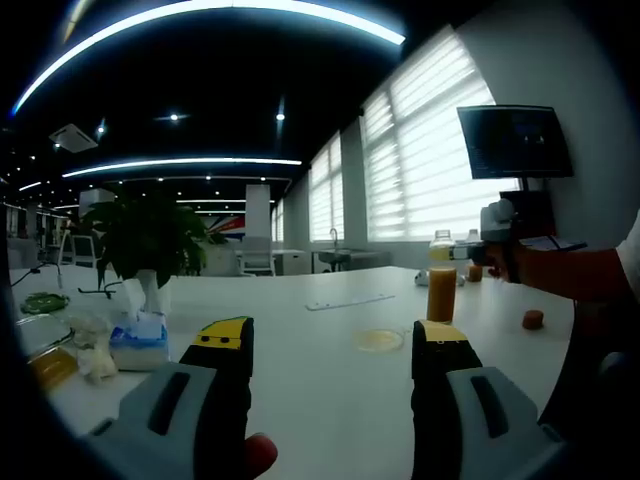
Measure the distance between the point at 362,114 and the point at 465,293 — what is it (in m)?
2.635

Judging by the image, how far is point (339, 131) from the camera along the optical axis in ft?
10.369

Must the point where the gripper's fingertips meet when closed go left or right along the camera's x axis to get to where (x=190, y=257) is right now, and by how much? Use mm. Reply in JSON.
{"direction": "left", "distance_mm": 323}

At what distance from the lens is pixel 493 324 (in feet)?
1.106

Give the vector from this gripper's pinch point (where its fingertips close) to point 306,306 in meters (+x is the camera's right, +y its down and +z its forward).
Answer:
(-0.062, 0.188, 0.516)

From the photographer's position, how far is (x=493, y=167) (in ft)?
2.325

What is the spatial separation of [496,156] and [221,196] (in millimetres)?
5601

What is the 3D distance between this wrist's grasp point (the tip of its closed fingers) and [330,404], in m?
0.184

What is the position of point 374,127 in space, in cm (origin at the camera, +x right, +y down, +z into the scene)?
(57.6, -125.8, 230.5)

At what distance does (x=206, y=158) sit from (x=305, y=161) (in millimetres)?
2130

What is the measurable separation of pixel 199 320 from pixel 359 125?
9.309ft

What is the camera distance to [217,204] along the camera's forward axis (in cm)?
505.0

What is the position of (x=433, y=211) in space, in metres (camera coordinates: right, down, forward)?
(0.859, -0.160, 1.552)

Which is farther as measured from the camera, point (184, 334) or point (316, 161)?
point (316, 161)

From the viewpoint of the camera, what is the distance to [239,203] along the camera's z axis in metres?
5.207

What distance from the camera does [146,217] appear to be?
336mm

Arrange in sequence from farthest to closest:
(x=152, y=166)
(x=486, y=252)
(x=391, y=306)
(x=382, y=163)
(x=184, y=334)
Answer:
(x=152, y=166) → (x=382, y=163) → (x=391, y=306) → (x=184, y=334) → (x=486, y=252)

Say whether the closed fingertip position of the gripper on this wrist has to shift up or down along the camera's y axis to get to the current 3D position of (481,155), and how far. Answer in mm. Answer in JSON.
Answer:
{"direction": "up", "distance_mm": 398}

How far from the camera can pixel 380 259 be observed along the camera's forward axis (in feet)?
7.116

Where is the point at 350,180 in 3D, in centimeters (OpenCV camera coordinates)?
(32.6, -70.4, 286.5)

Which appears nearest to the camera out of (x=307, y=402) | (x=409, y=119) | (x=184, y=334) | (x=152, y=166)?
(x=307, y=402)

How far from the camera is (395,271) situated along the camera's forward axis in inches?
47.03

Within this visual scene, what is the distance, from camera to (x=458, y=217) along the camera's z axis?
1324 mm

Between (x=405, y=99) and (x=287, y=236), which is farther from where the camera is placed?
(x=287, y=236)

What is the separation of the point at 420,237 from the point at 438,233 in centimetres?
137.3

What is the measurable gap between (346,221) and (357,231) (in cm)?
35.0

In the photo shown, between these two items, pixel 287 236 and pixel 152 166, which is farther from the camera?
pixel 287 236
